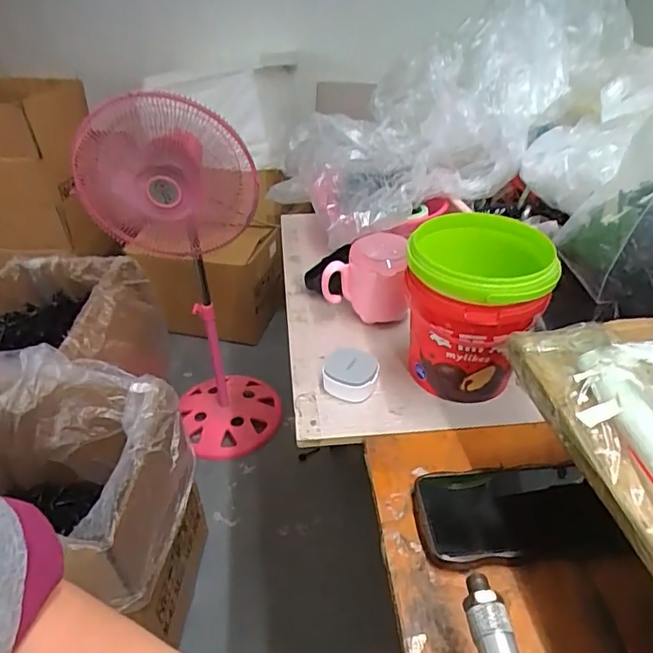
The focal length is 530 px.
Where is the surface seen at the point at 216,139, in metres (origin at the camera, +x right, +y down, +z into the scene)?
(-0.206, -0.352, 0.995)

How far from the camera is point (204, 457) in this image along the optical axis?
54.67 inches

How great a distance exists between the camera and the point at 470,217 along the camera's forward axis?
0.54m

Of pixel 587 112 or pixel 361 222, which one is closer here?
pixel 361 222

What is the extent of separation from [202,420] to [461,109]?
1065mm

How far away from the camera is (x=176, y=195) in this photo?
95.8 centimetres

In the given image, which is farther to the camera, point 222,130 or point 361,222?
point 222,130

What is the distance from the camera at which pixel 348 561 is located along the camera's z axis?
122.9cm

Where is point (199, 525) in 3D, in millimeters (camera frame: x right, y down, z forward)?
(-269, 423, 1121)

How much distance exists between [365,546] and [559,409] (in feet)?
3.26

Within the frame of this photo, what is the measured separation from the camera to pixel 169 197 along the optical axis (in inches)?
38.91

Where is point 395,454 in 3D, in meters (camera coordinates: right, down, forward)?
(0.062, 0.116, 0.480)

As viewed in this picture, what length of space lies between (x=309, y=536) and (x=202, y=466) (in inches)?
13.10

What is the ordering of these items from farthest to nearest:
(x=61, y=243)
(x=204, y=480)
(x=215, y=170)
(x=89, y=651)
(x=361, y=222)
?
(x=61, y=243) > (x=204, y=480) > (x=215, y=170) > (x=361, y=222) > (x=89, y=651)

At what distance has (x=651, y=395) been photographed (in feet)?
1.09

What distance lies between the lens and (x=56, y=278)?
1.34 m

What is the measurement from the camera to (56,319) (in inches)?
51.63

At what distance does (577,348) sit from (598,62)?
54.1cm

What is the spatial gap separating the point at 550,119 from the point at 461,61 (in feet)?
0.49

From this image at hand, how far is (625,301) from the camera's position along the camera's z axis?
481 millimetres

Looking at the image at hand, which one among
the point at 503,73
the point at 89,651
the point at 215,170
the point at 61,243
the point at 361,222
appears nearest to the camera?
the point at 89,651

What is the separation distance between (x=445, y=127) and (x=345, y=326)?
1.030ft

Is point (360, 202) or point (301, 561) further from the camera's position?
point (301, 561)
